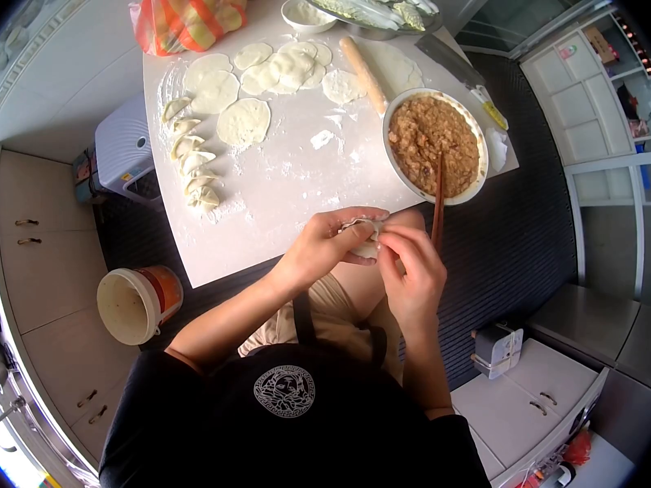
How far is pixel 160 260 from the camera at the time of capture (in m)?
1.11

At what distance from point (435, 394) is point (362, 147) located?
1.425 feet

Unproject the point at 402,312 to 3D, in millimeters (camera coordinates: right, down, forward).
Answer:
(87, 76, 264)

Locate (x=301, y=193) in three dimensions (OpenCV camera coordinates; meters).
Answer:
(-0.041, -0.088, 0.432)

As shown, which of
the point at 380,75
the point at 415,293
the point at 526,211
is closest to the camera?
the point at 415,293

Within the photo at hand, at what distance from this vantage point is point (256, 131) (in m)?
0.41

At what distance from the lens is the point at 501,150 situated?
1.415 ft

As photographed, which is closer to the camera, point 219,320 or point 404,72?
point 219,320

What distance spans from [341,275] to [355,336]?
0.12 metres

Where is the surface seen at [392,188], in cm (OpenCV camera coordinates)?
(12.6, -10.3, 44.8)

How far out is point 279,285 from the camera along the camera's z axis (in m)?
0.25

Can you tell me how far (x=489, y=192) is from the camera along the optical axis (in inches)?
47.87

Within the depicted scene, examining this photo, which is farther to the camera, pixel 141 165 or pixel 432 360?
pixel 141 165

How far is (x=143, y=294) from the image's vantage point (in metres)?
0.71

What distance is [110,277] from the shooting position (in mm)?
712

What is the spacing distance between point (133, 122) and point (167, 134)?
0.39 meters

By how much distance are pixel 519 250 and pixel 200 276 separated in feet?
5.35

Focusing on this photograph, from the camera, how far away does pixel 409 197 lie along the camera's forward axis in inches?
17.86

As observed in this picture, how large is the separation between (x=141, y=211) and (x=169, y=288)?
454 mm

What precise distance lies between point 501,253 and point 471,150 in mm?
1098

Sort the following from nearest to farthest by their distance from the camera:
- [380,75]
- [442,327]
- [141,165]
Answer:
[380,75], [141,165], [442,327]

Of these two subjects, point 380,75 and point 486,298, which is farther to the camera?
point 486,298

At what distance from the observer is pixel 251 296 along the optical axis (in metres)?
0.26
